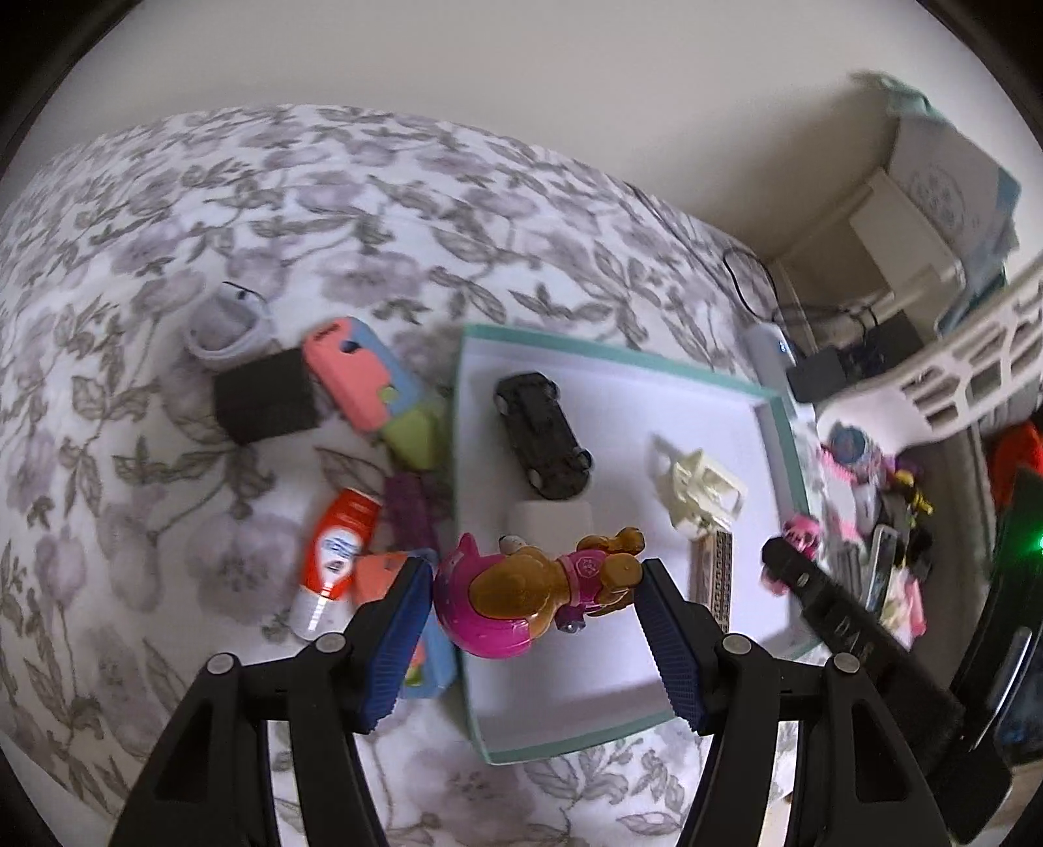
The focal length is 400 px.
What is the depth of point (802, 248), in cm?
47.2
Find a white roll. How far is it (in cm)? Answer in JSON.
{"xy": [222, 323], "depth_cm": 18.4}
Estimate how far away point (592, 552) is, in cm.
11.4
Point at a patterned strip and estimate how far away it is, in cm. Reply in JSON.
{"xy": [719, 574], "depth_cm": 23.5}
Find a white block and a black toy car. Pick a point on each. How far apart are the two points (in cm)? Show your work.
White block: at (551, 522), depth ~ 19.3 cm
Black toy car: at (545, 435), depth ~ 21.1 cm
Gap in the image plane ~ 4.3 cm
Depth gap = 21.1 - 19.3 = 1.8 cm
Total distance = sqrt(gap in the image plane**2 + depth gap**2) = sqrt(4.3**2 + 1.8**2) = 4.7 cm
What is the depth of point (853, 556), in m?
0.331
